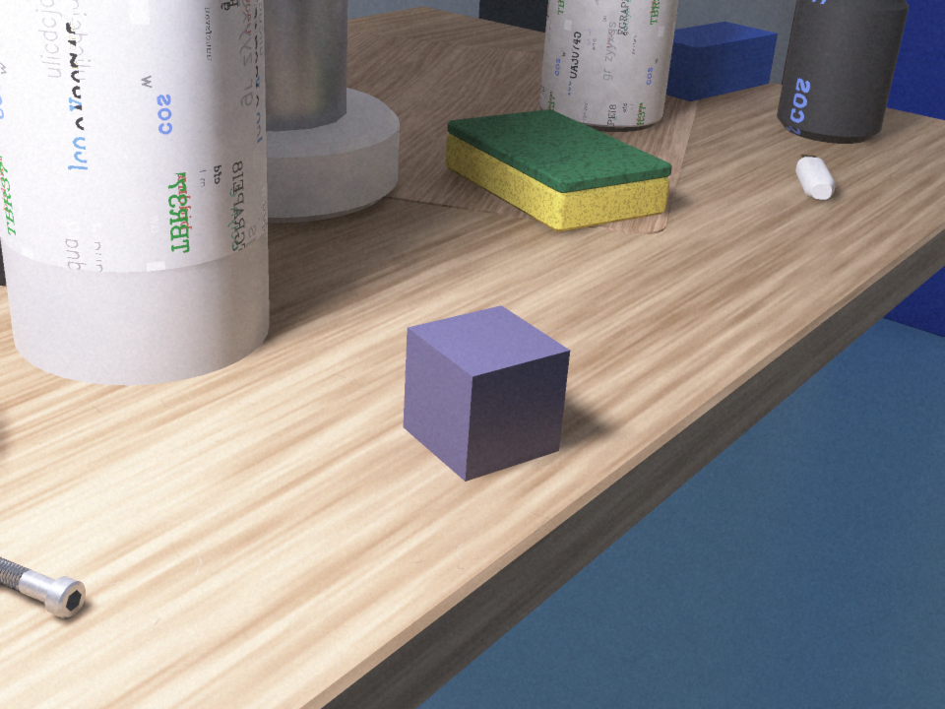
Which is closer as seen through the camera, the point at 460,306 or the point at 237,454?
the point at 237,454

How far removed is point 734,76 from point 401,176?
0.978 ft

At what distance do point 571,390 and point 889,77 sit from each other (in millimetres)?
384

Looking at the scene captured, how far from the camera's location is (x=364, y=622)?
0.28 meters

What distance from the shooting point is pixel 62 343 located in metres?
0.37

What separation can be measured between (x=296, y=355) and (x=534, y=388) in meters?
0.10

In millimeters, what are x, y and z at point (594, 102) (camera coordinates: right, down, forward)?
(69, -142, 660)

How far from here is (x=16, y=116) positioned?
34.4 cm

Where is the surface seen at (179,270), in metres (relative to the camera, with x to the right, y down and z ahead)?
(-0.092, -0.026, 0.367)

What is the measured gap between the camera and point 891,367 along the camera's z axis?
2540 millimetres

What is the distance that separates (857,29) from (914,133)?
9.9 cm

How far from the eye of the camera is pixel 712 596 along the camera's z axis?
1797mm

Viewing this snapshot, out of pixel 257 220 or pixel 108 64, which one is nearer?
pixel 108 64

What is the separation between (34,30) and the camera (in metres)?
0.33

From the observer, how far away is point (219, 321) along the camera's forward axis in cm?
38.4

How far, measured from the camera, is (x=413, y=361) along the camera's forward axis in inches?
13.81

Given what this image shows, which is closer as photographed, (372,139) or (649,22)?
(372,139)
